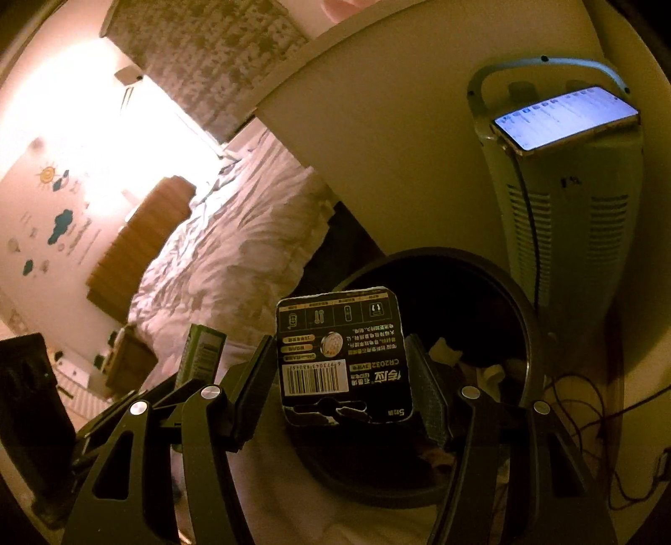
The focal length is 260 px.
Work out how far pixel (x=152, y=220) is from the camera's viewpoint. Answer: 202.3 centimetres.
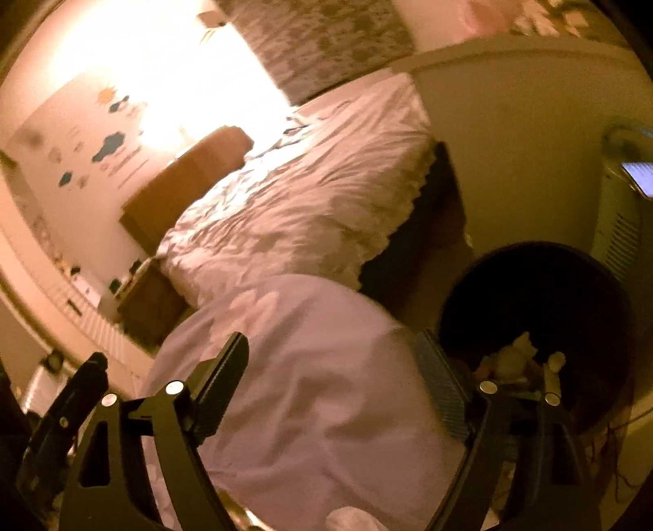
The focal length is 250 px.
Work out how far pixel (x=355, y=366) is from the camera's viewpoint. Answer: 20.3 centimetres.
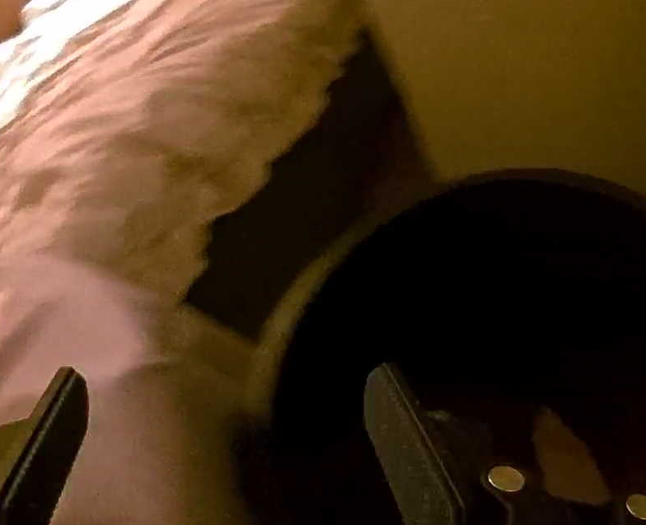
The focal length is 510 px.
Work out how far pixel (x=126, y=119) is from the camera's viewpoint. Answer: 61.2 centimetres.
